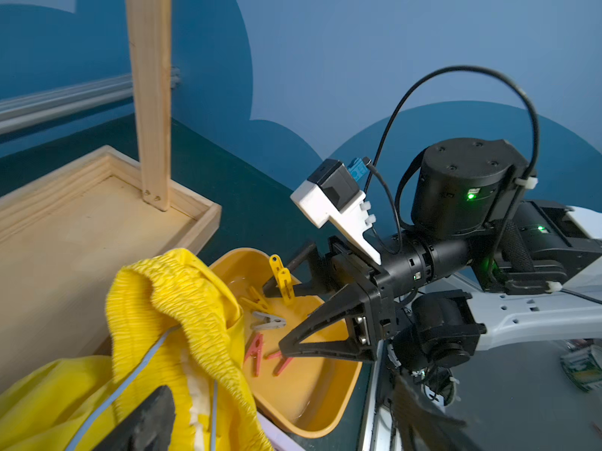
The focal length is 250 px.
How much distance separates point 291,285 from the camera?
26.8 cm

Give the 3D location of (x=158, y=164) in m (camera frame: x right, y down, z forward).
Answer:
(-0.229, -0.089, 0.393)

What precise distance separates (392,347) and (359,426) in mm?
130

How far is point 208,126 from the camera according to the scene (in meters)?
0.70

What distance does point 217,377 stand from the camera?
0.18 meters

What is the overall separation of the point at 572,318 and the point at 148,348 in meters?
0.45

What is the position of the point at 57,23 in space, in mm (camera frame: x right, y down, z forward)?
(-402, -311, 410)

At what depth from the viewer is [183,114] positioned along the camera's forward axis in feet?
2.31

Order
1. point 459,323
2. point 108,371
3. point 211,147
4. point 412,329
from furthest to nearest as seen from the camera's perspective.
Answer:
1. point 211,147
2. point 412,329
3. point 459,323
4. point 108,371

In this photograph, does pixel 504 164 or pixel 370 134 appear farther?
pixel 370 134

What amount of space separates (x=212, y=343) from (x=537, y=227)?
1.003ft

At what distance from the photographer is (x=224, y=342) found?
216 mm

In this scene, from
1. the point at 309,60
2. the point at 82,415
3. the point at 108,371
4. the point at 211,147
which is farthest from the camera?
the point at 211,147

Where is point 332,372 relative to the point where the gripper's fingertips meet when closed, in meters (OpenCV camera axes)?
(0.053, 0.148, 0.277)

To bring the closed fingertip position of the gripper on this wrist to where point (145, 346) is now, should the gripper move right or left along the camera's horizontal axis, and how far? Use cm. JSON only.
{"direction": "left", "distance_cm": 11.7}

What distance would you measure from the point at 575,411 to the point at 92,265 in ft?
3.05

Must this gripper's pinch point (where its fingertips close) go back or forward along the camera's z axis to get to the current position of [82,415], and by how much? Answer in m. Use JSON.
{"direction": "forward", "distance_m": 0.043}

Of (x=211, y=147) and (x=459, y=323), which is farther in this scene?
(x=211, y=147)

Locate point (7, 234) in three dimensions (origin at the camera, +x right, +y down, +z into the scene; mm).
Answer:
(-395, 10, 308)

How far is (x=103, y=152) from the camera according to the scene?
0.42 metres

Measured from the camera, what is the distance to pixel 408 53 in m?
0.47

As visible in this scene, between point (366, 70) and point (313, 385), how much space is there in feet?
1.71

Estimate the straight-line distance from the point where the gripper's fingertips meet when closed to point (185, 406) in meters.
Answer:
0.14

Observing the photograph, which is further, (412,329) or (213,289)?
(412,329)

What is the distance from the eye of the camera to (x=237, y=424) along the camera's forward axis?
190mm

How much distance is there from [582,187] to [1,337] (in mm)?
882

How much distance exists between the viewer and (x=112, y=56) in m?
0.52
